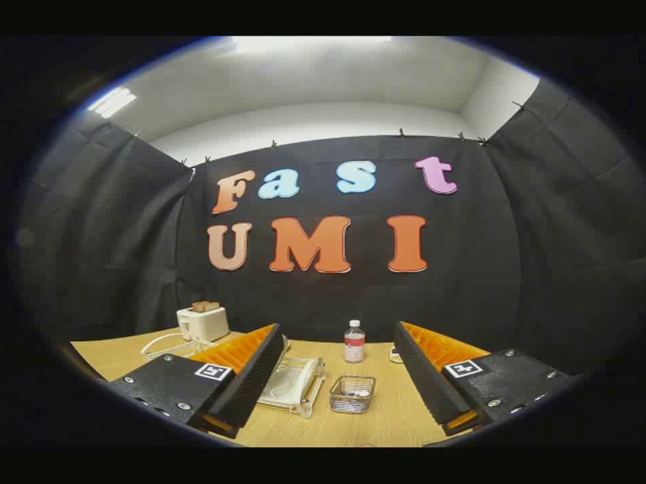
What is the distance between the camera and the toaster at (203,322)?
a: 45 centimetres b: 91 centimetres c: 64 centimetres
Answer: c
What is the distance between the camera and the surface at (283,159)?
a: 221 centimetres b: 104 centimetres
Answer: b
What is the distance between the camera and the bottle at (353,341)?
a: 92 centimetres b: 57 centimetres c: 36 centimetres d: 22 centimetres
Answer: b
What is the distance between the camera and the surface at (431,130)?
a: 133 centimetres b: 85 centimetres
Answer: a
